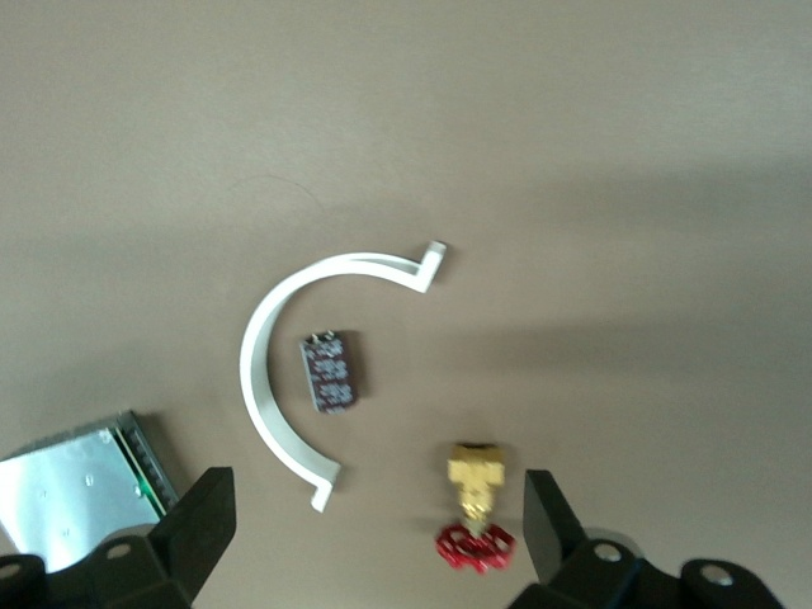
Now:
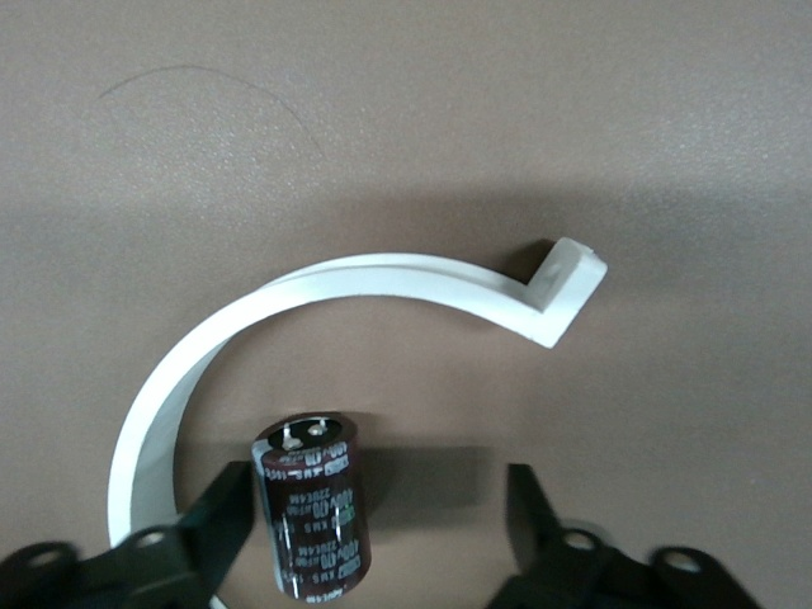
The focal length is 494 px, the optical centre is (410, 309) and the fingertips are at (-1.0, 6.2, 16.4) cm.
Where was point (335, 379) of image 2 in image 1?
[338, 314]
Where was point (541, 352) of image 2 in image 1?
[421, 294]
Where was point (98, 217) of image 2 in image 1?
[227, 244]
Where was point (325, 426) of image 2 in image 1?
[333, 336]
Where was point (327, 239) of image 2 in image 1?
[328, 248]
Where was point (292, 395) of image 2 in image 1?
[318, 322]
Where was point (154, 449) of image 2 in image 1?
[258, 350]
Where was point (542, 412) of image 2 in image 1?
[432, 325]
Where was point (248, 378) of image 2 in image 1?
[298, 315]
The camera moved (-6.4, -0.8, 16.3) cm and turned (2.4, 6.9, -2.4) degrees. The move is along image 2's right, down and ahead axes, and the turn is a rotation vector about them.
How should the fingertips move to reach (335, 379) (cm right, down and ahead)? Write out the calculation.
Match in image 1: (338, 314)
Lens distortion: small
Without the rotation = (338, 314) rotated by (-2.4, -6.9, 2.4) degrees = (275, 331)
Parallax in x = 275 - 335 = -60 px
Pixels from centre = 275 - 410 = -135 px
Depth = (focal length · move right - pixels from centre · move ahead) / parallax = (494 · (-6.4) - (-135) · 16.3) / (-60) = (-3161.6 - (-2200.5)) / (-60) = -961.1 / (-60) = 16.0 cm
Right of the camera = (x - centre x) · depth / focal length = (335 - 410) · 16.0 / 494 = -2.4 cm
Down from the camera = (y - centre y) · depth / focal length = (379 - 309) · 16.0 / 494 = 2.3 cm
From the fingertips = (right, down, depth) - fingertips = (-2.4, 2.3, 16.0) - (-1.0, 6.2, 16.4) = (-1.4, -3.9, -0.4) cm
Between the fingers? no
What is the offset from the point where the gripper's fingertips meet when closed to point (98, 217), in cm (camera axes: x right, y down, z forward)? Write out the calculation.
Match in image 1: (227, 244)
Lens distortion: small
Without the rotation = (227, 244) rotated by (-2.4, -6.9, 2.4) degrees = (160, 253)
Parallax in x = 160 - 98 = 62 px
Pixels from centre = 160 - 410 = -250 px
Depth = (focal length · move right - pixels from centre · move ahead) / parallax = (494 · (-6.4) - (-250) · 16.3) / 62 = (-3161.6 - (-4075)) / 62 = 913.4 / 62 = 14.7 cm
Right of the camera ≈ -9.4 cm
Down from the camera ≈ -2.8 cm
From the fingertips = (right, down, depth) - fingertips = (-9.4, -2.8, 14.7) - (-1.0, 6.2, 16.4) = (-8.4, -9.0, -1.7) cm
Between the fingers? no
